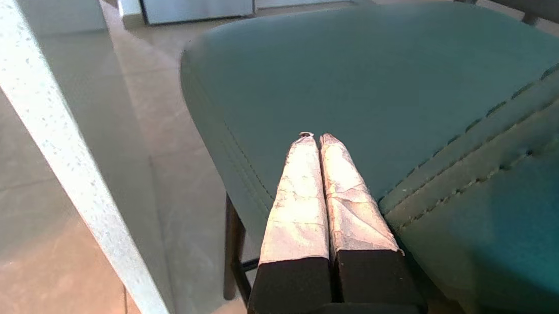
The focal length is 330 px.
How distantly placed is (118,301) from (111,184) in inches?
18.41

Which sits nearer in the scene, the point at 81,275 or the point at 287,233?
the point at 287,233

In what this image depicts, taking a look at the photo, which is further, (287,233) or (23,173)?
(23,173)

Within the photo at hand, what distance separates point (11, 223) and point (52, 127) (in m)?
0.817

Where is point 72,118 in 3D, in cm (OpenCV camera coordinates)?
(-21.3, -4.0, 34.7)

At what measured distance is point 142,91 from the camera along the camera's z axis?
1.460 m

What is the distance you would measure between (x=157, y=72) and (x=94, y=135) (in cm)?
126.1

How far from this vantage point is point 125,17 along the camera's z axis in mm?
1886

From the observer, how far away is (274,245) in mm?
85

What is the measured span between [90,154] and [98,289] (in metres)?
0.569

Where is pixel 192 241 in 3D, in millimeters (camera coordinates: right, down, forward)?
(-233, 230, 897)

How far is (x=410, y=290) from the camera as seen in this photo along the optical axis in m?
0.070

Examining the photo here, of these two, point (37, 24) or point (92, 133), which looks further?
point (92, 133)

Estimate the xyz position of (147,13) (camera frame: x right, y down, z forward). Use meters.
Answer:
(-0.740, -0.804, 1.885)

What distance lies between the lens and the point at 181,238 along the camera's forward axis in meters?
0.904

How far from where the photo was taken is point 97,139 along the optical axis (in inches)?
17.34

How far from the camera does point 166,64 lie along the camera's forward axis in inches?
64.67

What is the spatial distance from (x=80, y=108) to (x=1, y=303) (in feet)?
2.245

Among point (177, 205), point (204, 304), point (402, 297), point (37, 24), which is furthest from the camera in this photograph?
point (177, 205)

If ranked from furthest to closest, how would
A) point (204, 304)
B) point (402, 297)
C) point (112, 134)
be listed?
point (204, 304)
point (112, 134)
point (402, 297)

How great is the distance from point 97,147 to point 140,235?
212 millimetres

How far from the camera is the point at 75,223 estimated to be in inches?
37.00

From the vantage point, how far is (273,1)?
7.240ft
